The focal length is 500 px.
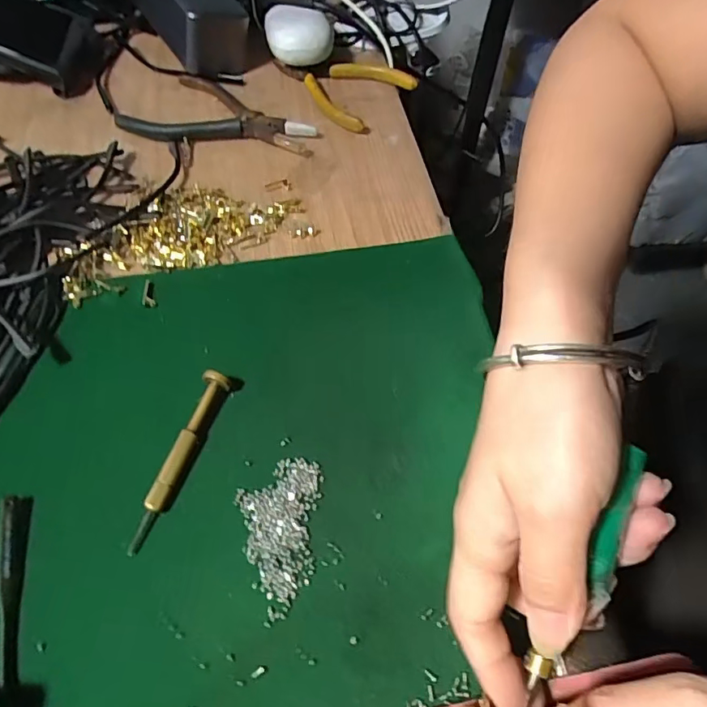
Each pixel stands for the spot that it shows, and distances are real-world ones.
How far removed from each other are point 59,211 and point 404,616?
0.321m

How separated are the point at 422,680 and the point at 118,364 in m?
0.223

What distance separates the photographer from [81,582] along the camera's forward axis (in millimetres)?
231

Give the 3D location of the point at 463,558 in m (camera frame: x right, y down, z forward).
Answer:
(0.040, 0.074, 0.182)

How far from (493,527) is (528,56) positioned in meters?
1.360

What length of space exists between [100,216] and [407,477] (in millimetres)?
271

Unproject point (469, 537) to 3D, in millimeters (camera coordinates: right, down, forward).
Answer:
(41, 65, 177)

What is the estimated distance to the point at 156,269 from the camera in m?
0.325

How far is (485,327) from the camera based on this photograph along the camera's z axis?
0.301 metres

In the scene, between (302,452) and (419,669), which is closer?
(419,669)

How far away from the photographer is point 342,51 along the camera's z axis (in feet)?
1.491

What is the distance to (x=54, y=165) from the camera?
38.1 centimetres

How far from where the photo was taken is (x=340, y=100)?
0.435 meters

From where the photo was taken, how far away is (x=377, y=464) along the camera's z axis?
0.258 meters

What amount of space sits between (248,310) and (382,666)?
199 mm

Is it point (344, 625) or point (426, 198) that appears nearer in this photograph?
point (344, 625)

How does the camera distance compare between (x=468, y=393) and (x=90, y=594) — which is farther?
(x=468, y=393)

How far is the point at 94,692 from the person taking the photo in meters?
0.208

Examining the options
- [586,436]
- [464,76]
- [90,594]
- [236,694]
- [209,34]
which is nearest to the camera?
[586,436]

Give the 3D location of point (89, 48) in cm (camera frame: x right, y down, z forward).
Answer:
(-22.8, -26.4, 43.5)

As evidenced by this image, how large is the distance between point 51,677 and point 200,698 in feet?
0.210

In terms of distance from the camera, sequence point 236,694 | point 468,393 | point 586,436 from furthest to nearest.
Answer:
1. point 468,393
2. point 236,694
3. point 586,436

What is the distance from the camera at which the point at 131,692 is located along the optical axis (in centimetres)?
20.8
